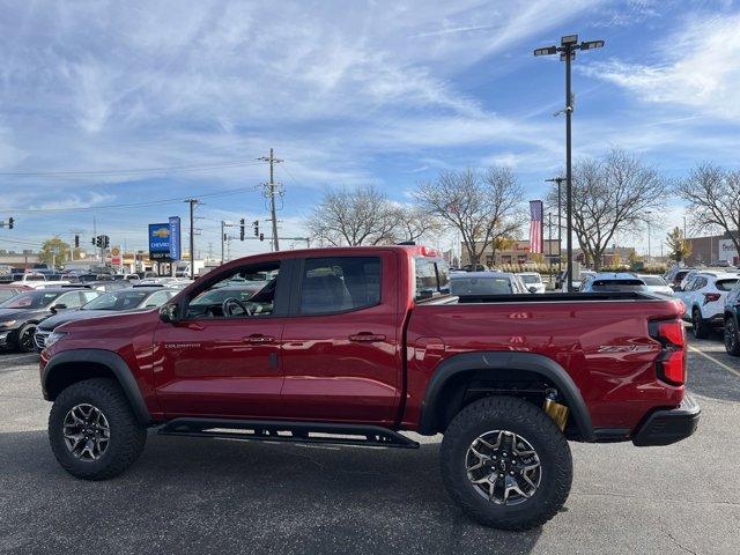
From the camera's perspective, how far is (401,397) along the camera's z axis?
4.01m

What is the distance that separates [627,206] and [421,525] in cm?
4313

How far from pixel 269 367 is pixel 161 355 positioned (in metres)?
0.94

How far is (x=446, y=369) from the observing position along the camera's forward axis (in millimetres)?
3832

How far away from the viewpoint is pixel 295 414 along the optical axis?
429cm

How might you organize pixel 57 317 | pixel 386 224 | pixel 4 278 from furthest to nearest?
pixel 386 224, pixel 4 278, pixel 57 317

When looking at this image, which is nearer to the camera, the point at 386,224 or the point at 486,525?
the point at 486,525

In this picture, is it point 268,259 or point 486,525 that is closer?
point 486,525

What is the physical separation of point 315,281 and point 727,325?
9.65 m

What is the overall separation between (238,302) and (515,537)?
2630 mm

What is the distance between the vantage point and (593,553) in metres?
3.47

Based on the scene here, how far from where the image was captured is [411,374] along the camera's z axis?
3.98 metres

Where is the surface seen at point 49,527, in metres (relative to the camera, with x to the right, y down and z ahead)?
(-2.12, 1.66, 3.88)

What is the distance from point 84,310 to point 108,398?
726 cm

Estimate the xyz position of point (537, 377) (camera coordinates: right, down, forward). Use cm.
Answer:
(110, 66, 386)

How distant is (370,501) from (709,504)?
2401 mm

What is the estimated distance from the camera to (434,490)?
4.50 metres

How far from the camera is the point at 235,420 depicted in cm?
443

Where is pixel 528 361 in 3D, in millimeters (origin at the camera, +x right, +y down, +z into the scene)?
(1000, 527, 3695)

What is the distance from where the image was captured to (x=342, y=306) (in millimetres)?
4266

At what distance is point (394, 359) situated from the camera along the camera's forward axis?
400 centimetres

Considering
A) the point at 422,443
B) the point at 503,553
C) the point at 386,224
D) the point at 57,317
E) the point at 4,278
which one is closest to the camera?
the point at 503,553
